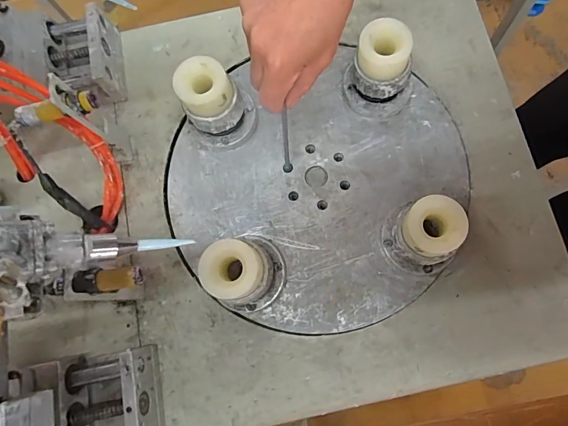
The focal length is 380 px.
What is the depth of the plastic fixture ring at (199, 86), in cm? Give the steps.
Edges: (203, 55), (203, 118)
True span ≈ 6.3 cm
Apparent span = 118 - 55 = 63 px
Distance = focal length × true span / apparent span = 380 × 6.3 / 63 = 38.0 cm
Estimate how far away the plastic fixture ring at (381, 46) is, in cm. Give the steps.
Edges: (384, 17), (384, 82)
True span ≈ 6.6 cm
Apparent span = 82 - 17 = 65 px
Distance = focal length × true span / apparent span = 380 × 6.6 / 65 = 38.6 cm
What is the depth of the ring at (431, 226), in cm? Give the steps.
Edges: (401, 226), (468, 226)
True span ≈ 6.1 cm
Apparent span = 468 - 401 = 67 px
Distance = focal length × true span / apparent span = 380 × 6.1 / 67 = 34.6 cm
